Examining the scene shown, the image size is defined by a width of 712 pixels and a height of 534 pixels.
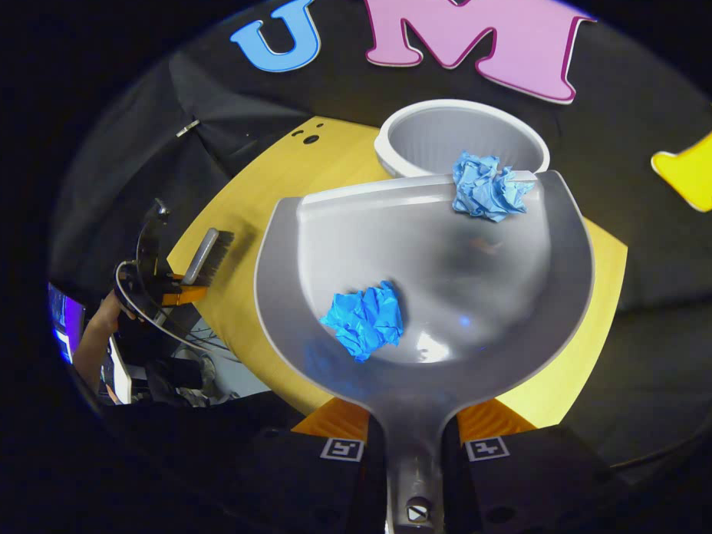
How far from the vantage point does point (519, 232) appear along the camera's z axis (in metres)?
0.128

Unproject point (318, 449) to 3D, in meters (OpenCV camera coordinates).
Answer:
(-0.018, 0.069, 0.061)

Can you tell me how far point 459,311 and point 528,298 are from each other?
0.044 meters

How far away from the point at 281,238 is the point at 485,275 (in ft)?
0.454

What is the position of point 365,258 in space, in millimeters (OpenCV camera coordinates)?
(6, -6, 160)

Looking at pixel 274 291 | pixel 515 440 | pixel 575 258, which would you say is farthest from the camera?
pixel 274 291

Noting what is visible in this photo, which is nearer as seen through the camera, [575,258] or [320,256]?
[575,258]

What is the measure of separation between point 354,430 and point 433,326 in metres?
0.083

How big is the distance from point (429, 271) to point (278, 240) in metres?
0.104

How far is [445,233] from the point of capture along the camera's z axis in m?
0.145

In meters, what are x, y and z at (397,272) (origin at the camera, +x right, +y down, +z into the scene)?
(0.026, 0.004, 0.153)

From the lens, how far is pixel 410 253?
0.152 m

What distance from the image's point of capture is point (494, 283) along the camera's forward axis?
132mm

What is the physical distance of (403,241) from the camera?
0.505 feet

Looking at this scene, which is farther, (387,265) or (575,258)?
(387,265)

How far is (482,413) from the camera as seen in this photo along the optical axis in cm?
7.3

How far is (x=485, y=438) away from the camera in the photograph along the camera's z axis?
0.056 meters

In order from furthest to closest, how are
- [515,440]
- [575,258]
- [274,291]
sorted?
[274,291] → [575,258] → [515,440]

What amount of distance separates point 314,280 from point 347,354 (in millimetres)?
60

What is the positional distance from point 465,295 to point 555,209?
0.090m

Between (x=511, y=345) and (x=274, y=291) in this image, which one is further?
(x=274, y=291)

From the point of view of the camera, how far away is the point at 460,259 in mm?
141

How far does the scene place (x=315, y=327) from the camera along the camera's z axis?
0.150 m
